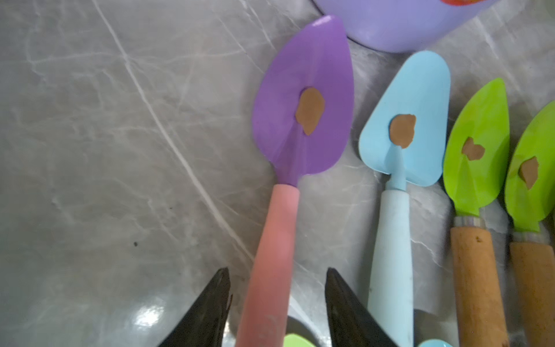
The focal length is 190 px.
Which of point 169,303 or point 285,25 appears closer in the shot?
point 169,303

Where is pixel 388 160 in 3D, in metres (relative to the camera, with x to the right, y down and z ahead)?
(0.086, -0.008, 0.149)

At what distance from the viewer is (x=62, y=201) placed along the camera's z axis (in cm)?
10.9

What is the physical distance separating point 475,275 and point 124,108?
249 millimetres

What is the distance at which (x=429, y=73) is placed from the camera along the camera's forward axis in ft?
0.472

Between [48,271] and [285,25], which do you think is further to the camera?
[285,25]

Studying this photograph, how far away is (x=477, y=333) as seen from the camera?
0.391 ft

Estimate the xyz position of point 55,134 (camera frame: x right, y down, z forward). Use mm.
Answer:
(-127, -20, 111)

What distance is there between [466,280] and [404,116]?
11.5 centimetres

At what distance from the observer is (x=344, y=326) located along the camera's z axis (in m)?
0.072

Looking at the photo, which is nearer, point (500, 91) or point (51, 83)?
point (51, 83)

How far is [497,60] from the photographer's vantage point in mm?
189

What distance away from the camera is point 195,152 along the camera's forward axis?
0.411 ft

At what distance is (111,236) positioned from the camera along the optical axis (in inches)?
4.39

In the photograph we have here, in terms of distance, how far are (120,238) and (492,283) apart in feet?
0.769

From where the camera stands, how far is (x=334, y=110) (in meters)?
0.127

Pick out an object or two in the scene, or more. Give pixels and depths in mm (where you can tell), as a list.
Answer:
- bench [120, 151]: 117 mm
- light-blue trowel [405, 120]: 152 mm
- purple trowel [284, 210]

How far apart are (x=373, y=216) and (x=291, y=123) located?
0.294 feet
